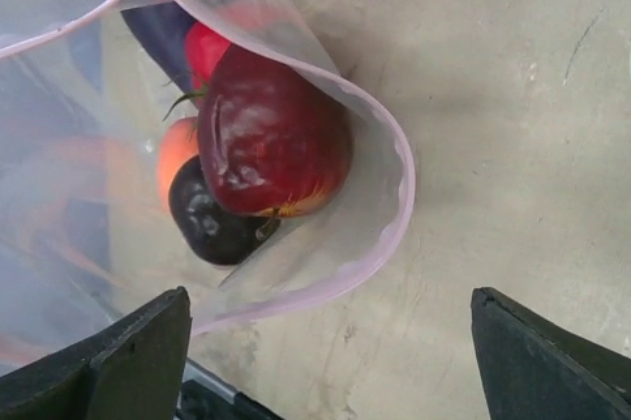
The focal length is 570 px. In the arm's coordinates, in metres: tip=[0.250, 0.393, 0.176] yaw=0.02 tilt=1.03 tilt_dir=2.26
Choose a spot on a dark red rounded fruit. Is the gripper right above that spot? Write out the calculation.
Dark red rounded fruit: at (277, 148)
Where the gripper would land: (581, 251)
Gap right in the picture: about -0.077 m
Gap up in the picture: about 0.047 m
Picture right, in the arm's axes = (cos(yaw), sin(yaw)) = (cos(0.02), sin(0.02)) = (1.000, 0.020)
Picture up, in the arm's axes = (-sin(yaw), cos(yaw)) = (-0.020, 1.000)
Move = gap right * picture right + gap up * picture up = -0.077 * (1.000, 0.020) + 0.047 * (-0.020, 1.000) = (-0.078, 0.045) m
New position = tip + move = (0.250, 0.393) + (-0.078, 0.045) = (0.172, 0.438) m
Distance to move = sqrt((-0.078)^2 + 0.045^2) = 0.090 m
Lined up (within 0.02 m)? 0.090 >= 0.02, so no
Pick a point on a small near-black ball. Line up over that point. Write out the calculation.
Small near-black ball: at (211, 225)
Where the gripper would land: (581, 251)
Gap right in the picture: about -0.148 m
Gap up in the picture: about 0.010 m
Picture right, in the arm's axes = (cos(yaw), sin(yaw)) = (cos(0.02), sin(0.02)) = (1.000, 0.020)
Picture up, in the arm's axes = (-sin(yaw), cos(yaw)) = (-0.020, 1.000)
Move = gap right * picture right + gap up * picture up = -0.148 * (1.000, 0.020) + 0.010 * (-0.020, 1.000) = (-0.148, 0.007) m
New position = tip + move = (0.250, 0.393) + (-0.148, 0.007) = (0.102, 0.400) m
Distance to move = sqrt((-0.148)^2 + 0.007^2) = 0.148 m
Lined up before moving (within 0.02 m)? 0.148 >= 0.02, so no
